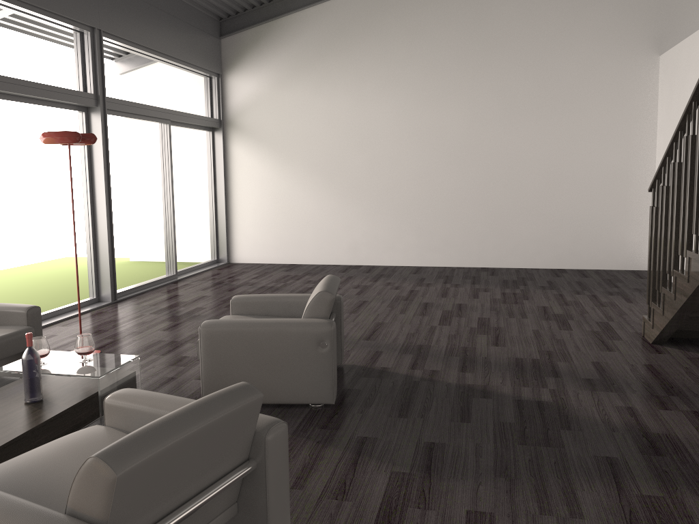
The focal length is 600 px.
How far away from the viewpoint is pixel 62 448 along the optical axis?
2.27m

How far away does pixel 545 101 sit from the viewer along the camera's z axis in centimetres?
876

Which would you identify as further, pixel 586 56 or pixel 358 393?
pixel 586 56

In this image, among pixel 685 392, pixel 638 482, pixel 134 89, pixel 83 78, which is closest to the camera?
pixel 638 482

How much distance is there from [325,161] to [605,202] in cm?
421

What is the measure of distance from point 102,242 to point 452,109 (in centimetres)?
526

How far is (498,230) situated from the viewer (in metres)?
9.09

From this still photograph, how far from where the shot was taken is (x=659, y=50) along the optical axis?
27.4 feet

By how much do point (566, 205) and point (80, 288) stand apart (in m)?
6.86

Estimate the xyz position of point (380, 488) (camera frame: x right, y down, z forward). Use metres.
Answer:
(0.14, 1.14, 2.75)

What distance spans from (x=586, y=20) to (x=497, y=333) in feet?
17.7

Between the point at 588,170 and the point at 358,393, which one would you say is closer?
the point at 358,393

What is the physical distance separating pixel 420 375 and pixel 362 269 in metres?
4.95

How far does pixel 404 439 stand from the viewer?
10.7 ft

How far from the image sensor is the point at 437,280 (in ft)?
26.8

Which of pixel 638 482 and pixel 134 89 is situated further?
pixel 134 89

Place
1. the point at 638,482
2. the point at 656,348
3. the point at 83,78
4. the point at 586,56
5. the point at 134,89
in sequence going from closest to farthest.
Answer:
the point at 638,482
the point at 656,348
the point at 83,78
the point at 586,56
the point at 134,89

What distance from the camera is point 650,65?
27.6 feet

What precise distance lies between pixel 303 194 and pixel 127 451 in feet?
26.9

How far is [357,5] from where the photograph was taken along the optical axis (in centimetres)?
920

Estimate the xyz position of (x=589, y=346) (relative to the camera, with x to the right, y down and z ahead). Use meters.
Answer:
(1.96, 0.88, 4.94)

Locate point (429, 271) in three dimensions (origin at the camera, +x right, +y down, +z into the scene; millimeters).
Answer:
(1182, 481, 8917)

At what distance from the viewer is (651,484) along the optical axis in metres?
2.75
